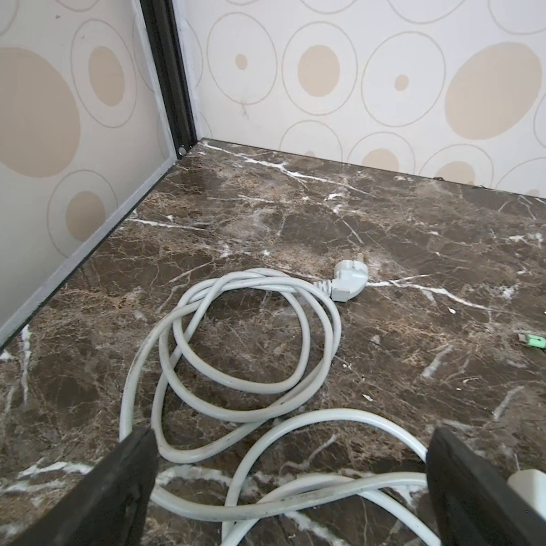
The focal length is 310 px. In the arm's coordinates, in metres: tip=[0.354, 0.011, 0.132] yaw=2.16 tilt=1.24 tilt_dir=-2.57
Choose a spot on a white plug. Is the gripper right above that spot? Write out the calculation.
White plug: at (349, 281)
Spot straight below the gripper: (278, 513)
Error right in the picture ≈ 0.061 m
Error up in the picture ≈ 0.156 m
Picture right, in the arm's axes = (cos(yaw), sin(yaw)) = (cos(2.16), sin(2.16)) = (-0.556, 0.831)
Picture up, in the arm's axes = (-sin(yaw), cos(yaw)) = (-0.831, -0.556)
Move = error right × picture right + error up × picture up = 0.061 × (-0.556, 0.831) + 0.156 × (-0.831, -0.556) = (-0.164, -0.036) m
New position = tip + move = (0.354, 0.011) + (-0.164, -0.036) = (0.190, -0.025) m
Distance to move = √((-0.164)² + (-0.036)²) = 0.168 m
Lined up (within 0.02 m)? 0.168 ≥ 0.02, so no
